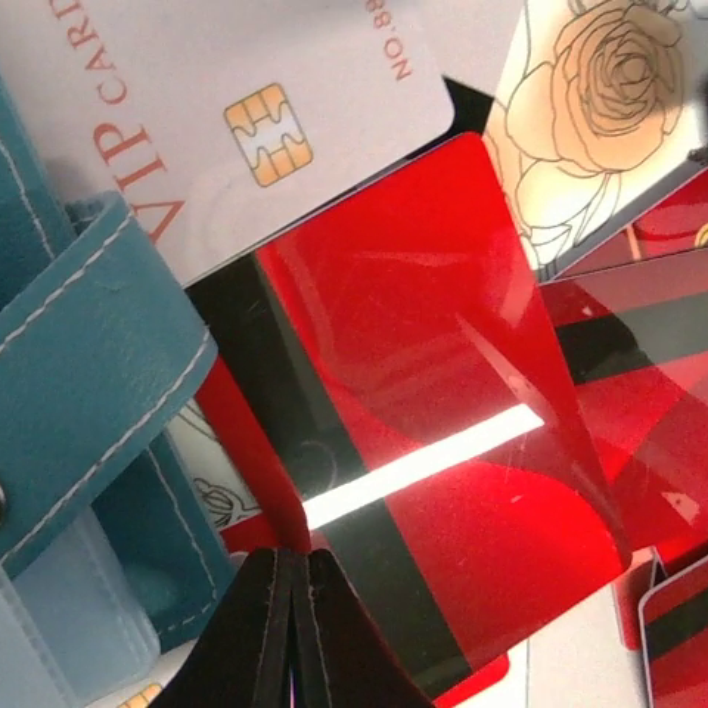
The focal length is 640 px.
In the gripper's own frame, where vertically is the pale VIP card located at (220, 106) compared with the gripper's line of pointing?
To bring the jaws onto the pale VIP card located at (220, 106) vertically in the wrist view, the gripper should travel 0.065 m up.
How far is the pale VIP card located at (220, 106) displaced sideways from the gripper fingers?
The left/right displacement of the pale VIP card located at (220, 106) relative to the tool tip is 0.010 m to the left.
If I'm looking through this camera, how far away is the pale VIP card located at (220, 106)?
From the lens, the pale VIP card located at (220, 106) is about 0.082 m away.
